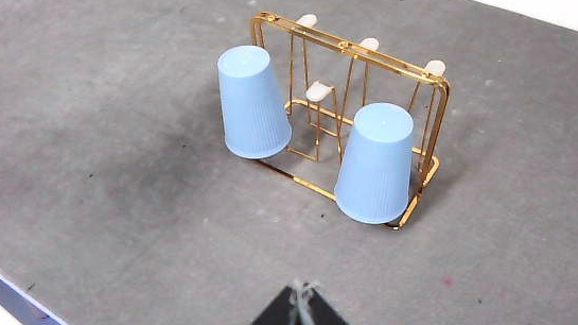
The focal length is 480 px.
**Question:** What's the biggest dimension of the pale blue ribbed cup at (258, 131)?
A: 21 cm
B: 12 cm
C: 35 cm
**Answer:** B

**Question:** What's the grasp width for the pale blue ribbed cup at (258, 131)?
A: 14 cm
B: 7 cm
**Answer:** B

